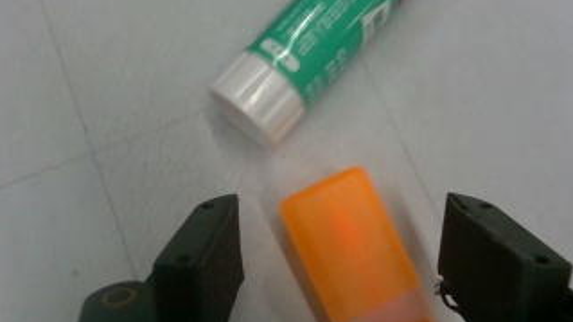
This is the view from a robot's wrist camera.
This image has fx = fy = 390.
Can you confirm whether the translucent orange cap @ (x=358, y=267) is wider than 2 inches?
No
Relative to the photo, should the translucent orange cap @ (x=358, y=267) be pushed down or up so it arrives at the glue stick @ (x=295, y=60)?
up
